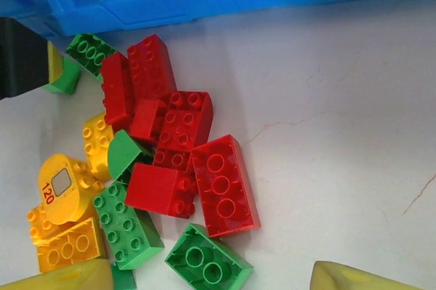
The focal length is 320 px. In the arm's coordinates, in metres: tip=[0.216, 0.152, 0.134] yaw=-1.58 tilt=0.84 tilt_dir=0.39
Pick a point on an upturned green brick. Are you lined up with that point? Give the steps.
Upturned green brick: at (209, 266)
Going straight down, the gripper lands at: (288, 266)
Error right in the image ≈ -0.046 m
Error up in the image ≈ 0.000 m
Image right, in the arm's axes = (cos(yaw), sin(yaw)) = (cos(-1.58), sin(-1.58)) = (-0.009, -1.000)
Image up, in the arm's axes = (-sin(yaw), cos(yaw)) = (1.000, -0.009)
Move = error right * image right + error up * image up = -0.046 * (-0.009, -1.000) + 0.000 * (1.000, -0.009) = (0.000, 0.046) m
Target = tip + move = (0.216, 0.152) + (0.000, 0.046) = (0.216, 0.198) m
Length of the move = sqrt(0.000^2 + 0.046^2) = 0.046 m
Lined up (within 0.02 m)? 0.046 >= 0.02, so no
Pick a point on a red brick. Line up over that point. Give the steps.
Red brick: at (225, 184)
Going straight down, the gripper lands at: (288, 266)
Error right in the image ≈ -0.035 m
Error up in the image ≈ 0.052 m
Image right, in the arm's axes = (cos(yaw), sin(yaw)) = (cos(-1.58), sin(-1.58)) = (-0.009, -1.000)
Image up, in the arm's axes = (-sin(yaw), cos(yaw)) = (1.000, -0.009)
Move = error right * image right + error up * image up = -0.035 * (-0.009, -1.000) + 0.052 * (1.000, -0.009) = (0.052, 0.035) m
Target = tip + move = (0.216, 0.152) + (0.052, 0.035) = (0.268, 0.187) m
Length of the move = sqrt(0.052^2 + 0.035^2) = 0.063 m
Lined up already (within 0.02 m)? 0.063 >= 0.02, so no
